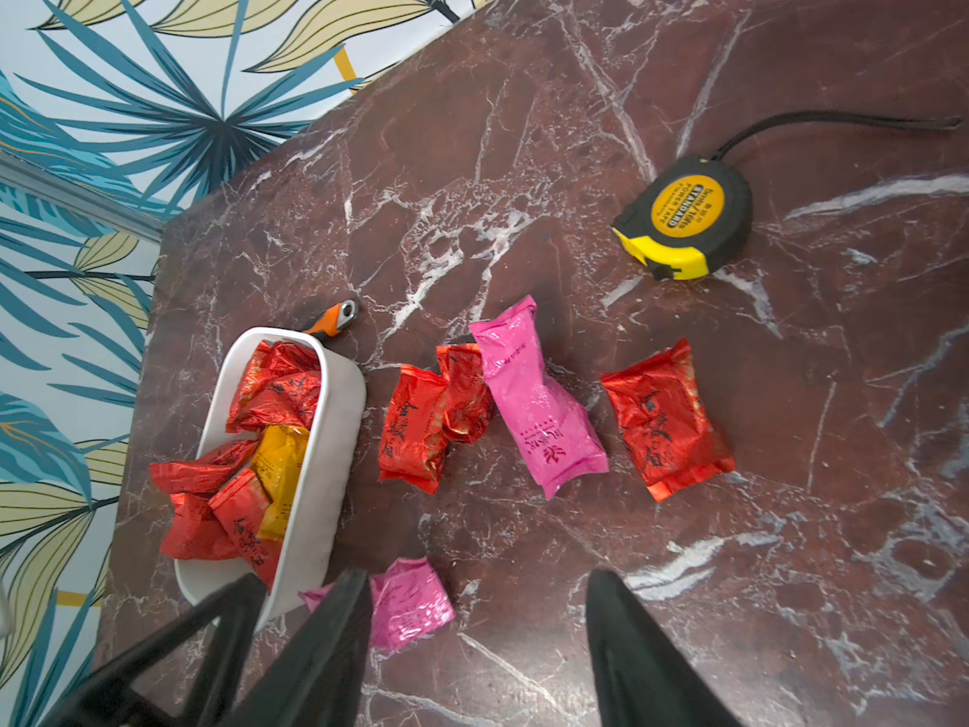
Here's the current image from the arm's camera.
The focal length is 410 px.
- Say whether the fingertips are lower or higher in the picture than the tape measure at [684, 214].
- lower
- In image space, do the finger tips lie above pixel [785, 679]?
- yes
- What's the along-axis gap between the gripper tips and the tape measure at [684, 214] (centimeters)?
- around 20.7 cm
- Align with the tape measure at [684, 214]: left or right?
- right
